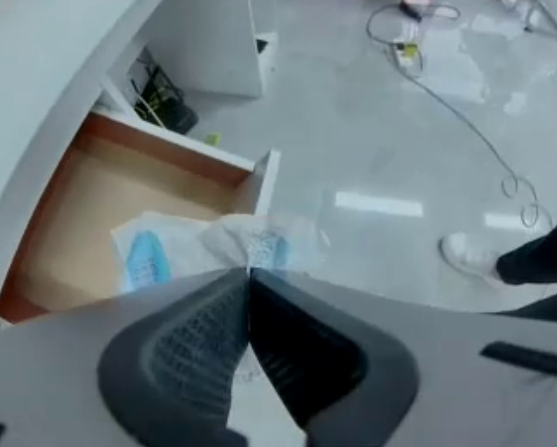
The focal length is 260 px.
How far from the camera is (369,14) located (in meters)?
1.13

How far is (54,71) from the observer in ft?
0.57

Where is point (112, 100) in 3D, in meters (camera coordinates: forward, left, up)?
(0.280, 0.223, 0.152)

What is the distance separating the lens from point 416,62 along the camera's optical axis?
104.6 cm

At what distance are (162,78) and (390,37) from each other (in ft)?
3.95

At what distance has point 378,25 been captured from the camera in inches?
43.66

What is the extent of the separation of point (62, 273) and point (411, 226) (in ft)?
3.25

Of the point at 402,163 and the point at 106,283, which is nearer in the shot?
the point at 106,283

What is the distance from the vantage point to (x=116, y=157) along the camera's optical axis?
0.40 m

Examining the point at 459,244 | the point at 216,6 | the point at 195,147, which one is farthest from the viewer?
the point at 459,244

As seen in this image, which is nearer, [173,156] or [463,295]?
[173,156]

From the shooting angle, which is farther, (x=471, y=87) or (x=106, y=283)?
(x=471, y=87)

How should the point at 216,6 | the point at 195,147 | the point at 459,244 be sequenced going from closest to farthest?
the point at 195,147, the point at 216,6, the point at 459,244

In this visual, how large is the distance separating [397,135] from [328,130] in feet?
0.94

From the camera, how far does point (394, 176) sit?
0.96 m

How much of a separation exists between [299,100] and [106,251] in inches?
37.18

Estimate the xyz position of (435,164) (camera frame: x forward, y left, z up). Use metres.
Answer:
(0.952, -0.624, 0.198)

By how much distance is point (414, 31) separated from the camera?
3.575 ft

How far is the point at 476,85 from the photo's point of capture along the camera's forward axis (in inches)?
39.70

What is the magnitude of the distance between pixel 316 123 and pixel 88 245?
0.91 metres

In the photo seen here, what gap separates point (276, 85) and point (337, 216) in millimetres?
638

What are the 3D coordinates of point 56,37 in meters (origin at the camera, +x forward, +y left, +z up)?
(0.181, 0.254, 0.192)

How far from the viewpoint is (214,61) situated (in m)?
0.87
